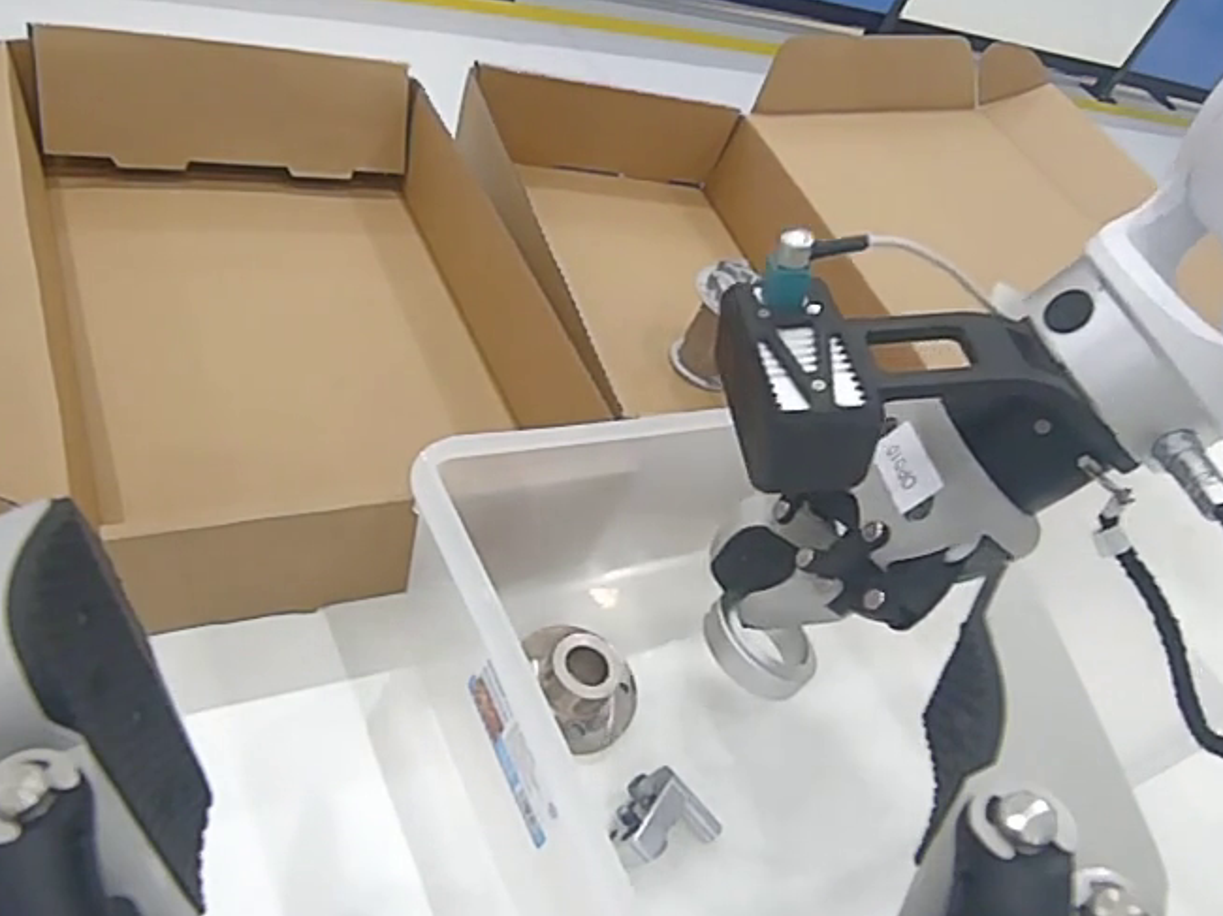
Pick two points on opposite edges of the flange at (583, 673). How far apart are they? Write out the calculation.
Physical span ≈ 5.2 cm
Edge pixels: (563, 627), (614, 742)
Apparent span = sqrt((614 - 563)^2 + (742 - 627)^2) = 126 px
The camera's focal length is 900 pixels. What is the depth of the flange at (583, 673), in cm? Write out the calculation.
Distance from the camera = focal length * physical span / apparent span = 900 * 5.2 / 126 = 37.1 cm
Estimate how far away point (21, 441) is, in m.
0.31
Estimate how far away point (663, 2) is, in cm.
208.2
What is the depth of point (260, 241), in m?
0.51
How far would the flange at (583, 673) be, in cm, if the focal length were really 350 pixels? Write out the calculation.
Distance from the camera = focal length * physical span / apparent span = 350 * 5.2 / 126 = 14.4 cm
